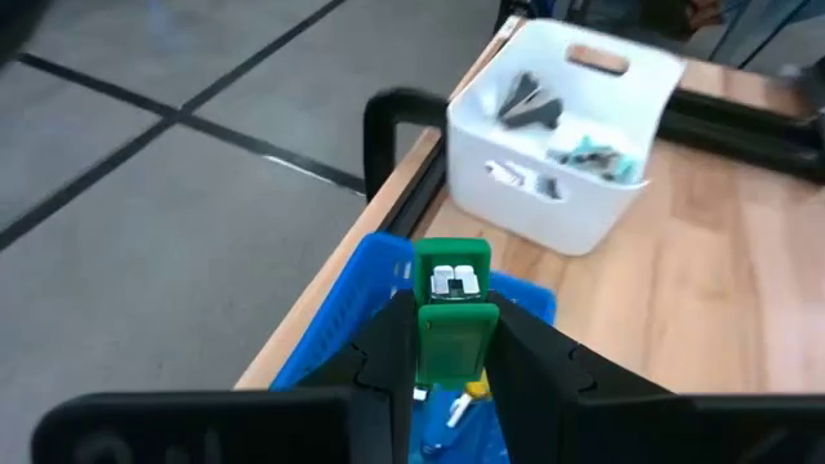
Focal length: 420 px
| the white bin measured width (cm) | 14.7 |
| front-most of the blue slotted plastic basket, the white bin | blue slotted plastic basket |
